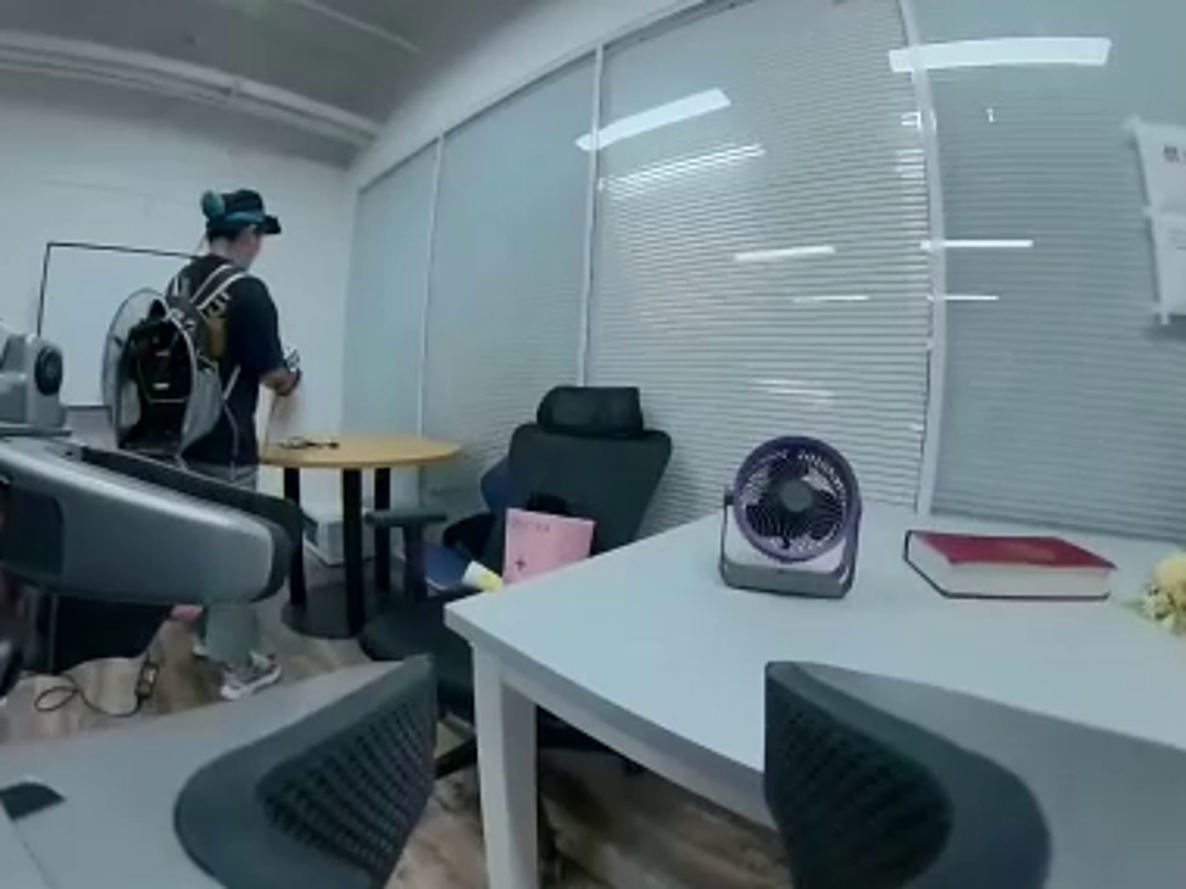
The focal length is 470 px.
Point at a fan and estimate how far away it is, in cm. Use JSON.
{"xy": [794, 516], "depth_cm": 54.0}
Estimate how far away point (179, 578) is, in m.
0.097
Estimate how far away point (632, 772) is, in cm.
112.8
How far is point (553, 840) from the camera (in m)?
0.841
